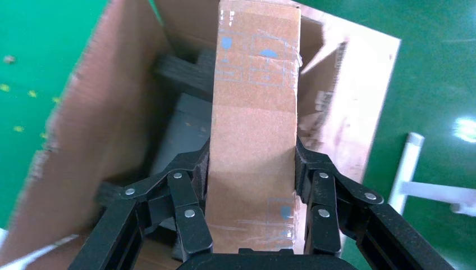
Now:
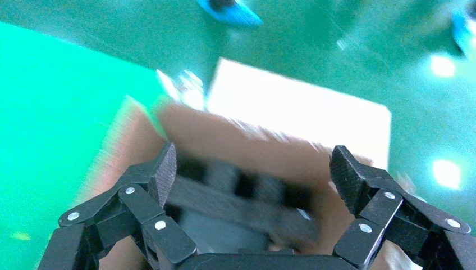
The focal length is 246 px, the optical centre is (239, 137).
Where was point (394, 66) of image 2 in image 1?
out of view
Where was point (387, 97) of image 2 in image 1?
out of view
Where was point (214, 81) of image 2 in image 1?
out of view
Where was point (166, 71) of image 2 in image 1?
out of view
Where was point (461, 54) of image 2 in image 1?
out of view
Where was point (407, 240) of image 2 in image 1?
on the gripper
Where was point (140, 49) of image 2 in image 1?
out of view
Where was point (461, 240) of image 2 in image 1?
on the gripper
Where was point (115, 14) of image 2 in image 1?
out of view
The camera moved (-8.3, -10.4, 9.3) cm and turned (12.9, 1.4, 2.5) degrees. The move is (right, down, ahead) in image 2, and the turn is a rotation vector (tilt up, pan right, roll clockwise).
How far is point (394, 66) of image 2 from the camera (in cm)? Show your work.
Match in image 1: out of view, so can't triangulate
Estimated depth ≈ 54.1 cm
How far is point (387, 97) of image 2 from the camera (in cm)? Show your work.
Match in image 1: out of view, so can't triangulate
Estimated depth ≈ 51.9 cm
